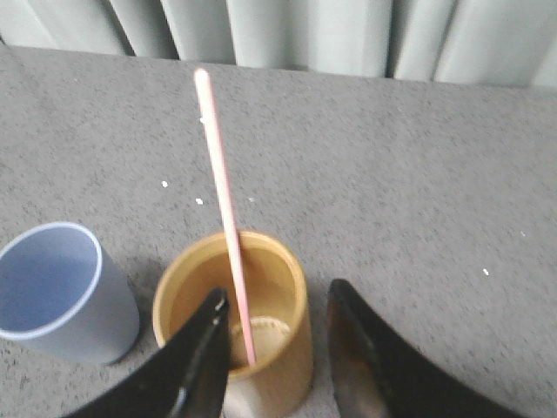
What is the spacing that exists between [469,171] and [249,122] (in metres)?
0.237

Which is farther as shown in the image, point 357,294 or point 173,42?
point 173,42

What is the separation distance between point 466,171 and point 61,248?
0.361 metres

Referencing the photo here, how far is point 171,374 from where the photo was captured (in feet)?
0.239

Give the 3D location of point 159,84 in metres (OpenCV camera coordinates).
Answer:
(-0.146, -0.145, 0.543)

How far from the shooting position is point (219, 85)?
20.86 inches

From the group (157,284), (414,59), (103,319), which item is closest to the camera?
(103,319)

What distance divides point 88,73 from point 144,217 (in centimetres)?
26.2

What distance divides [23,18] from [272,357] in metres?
0.602

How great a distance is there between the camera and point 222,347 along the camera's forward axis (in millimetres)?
93

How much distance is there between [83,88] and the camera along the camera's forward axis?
1.811 feet

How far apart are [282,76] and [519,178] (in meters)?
0.285

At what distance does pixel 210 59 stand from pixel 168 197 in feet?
0.801

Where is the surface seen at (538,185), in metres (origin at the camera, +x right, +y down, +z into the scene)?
(0.244, -0.012, 0.402)

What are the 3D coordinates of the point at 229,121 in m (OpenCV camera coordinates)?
(-0.053, -0.089, 0.492)

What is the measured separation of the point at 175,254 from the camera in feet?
1.291

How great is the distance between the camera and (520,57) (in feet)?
1.556

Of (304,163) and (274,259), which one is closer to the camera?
(274,259)

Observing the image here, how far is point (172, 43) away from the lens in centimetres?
59.3

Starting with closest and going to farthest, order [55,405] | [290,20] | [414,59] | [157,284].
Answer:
[55,405] < [157,284] < [414,59] < [290,20]

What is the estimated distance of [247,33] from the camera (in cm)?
51.7

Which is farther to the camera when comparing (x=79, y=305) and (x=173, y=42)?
(x=173, y=42)

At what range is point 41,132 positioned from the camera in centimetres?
51.0
